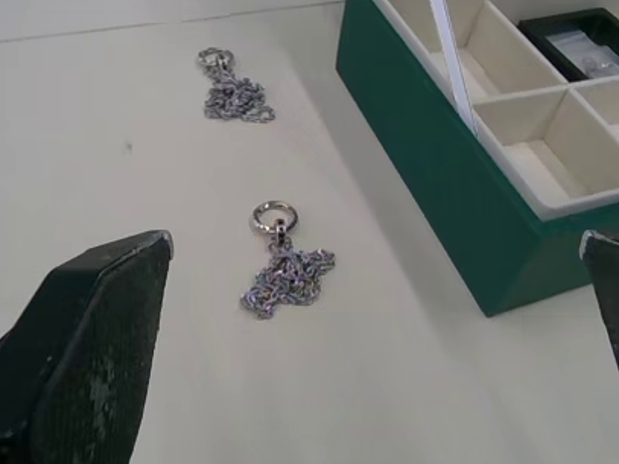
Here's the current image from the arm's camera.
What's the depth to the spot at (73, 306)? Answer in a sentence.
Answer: The spot at (73, 306) sits about 7.1 cm away.
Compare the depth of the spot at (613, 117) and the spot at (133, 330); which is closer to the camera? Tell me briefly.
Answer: The spot at (133, 330), I think.
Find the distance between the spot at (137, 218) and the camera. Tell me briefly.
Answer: 26.1 cm.
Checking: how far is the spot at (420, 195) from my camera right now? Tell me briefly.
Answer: Approximately 27.0 cm.
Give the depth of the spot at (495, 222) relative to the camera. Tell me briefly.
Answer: Close to 21.9 cm.
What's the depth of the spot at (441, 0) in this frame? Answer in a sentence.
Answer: It's 22.4 cm away.
